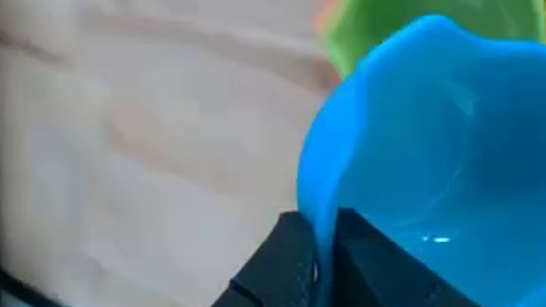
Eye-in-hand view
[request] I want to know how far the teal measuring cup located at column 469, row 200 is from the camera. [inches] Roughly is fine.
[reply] 5 in, roughly.
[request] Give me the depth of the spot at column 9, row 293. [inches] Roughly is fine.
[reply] 18 in or so.
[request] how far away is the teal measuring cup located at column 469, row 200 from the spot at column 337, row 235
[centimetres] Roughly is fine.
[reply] That's roughly 5 cm.
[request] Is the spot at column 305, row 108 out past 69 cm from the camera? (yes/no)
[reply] No.
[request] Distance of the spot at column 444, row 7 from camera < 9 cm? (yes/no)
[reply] No.
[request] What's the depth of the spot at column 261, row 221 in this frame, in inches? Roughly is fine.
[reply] The camera is 12 in from the spot at column 261, row 221.
